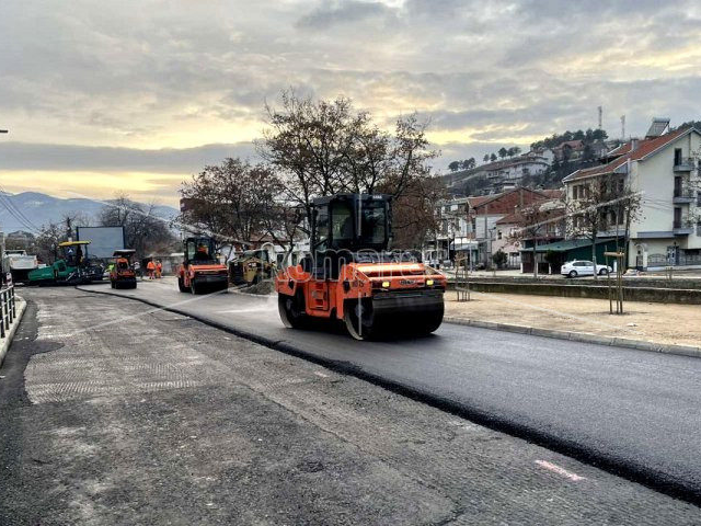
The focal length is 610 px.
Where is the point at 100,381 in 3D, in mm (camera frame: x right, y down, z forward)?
(-3409, 1618, 8289)

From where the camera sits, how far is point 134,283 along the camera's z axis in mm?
34612

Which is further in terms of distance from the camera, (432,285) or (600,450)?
(432,285)

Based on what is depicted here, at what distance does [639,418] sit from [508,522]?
2.86 m

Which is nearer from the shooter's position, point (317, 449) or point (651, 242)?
point (317, 449)

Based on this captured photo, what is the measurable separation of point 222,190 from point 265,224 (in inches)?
245

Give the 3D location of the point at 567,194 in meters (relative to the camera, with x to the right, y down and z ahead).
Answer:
(19.64, -6.19, 54.61)

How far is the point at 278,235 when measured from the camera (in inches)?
2093

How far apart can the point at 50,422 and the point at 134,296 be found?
21738 millimetres

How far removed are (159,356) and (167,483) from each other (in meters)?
5.98

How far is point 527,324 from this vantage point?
13.2m

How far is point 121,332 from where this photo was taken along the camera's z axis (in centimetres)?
1382

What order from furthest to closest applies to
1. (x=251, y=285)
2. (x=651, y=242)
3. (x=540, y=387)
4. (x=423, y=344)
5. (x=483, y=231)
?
(x=483, y=231) > (x=651, y=242) > (x=251, y=285) > (x=423, y=344) > (x=540, y=387)

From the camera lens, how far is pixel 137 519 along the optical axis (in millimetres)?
3944

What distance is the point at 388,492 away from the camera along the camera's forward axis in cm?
426

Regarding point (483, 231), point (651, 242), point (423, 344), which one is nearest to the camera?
point (423, 344)

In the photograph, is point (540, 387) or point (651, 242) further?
point (651, 242)

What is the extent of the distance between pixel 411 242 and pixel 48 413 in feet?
98.3

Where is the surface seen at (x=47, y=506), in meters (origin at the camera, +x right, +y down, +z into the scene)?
(-2.09, 1.68, 4.21)

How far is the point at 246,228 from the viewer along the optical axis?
132 ft

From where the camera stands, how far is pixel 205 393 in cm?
736

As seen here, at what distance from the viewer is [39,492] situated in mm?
4470

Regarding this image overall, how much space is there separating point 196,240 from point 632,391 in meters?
26.7
